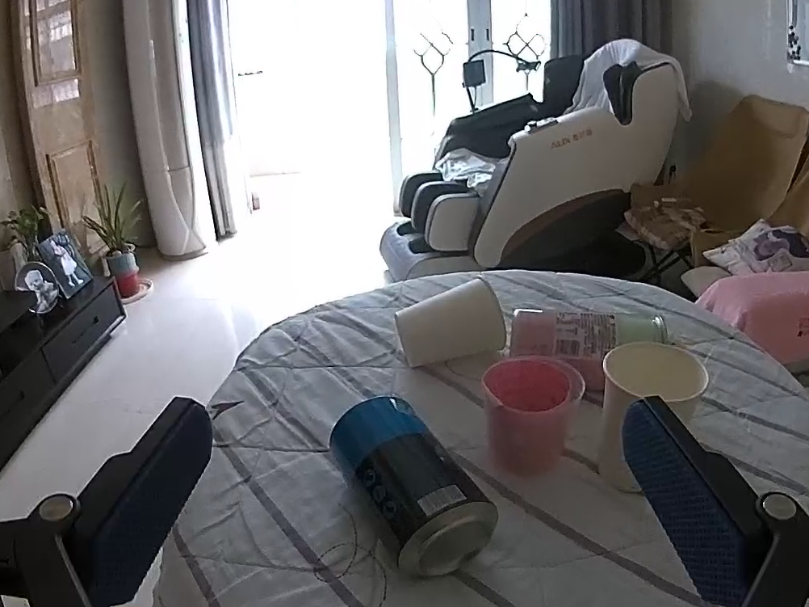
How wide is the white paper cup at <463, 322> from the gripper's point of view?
about 6.0 centimeters
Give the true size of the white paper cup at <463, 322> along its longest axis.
about 9.2 centimeters
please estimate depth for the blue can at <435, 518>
about 23.0 centimeters
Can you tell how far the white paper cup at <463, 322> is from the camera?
about 43.0 centimeters
